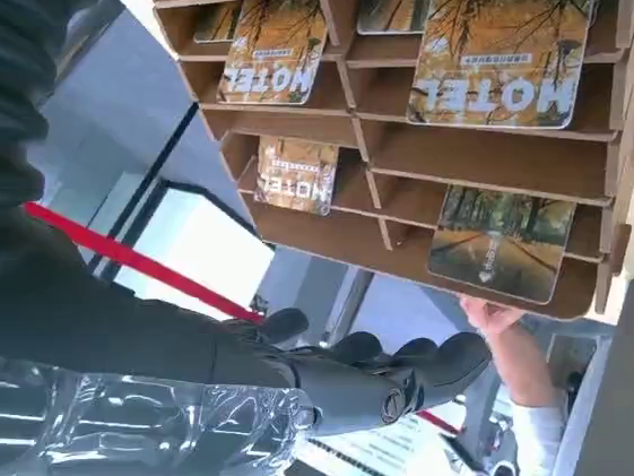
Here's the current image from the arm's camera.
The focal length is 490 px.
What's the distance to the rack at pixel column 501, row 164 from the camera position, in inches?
Approx. 6.9 in
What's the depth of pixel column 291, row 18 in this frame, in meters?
Approx. 0.195 m
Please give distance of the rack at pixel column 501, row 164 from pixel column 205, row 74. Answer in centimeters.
Approx. 15.4 cm
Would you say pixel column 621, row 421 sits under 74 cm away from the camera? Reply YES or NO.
YES
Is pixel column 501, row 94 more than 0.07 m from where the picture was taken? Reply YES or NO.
YES
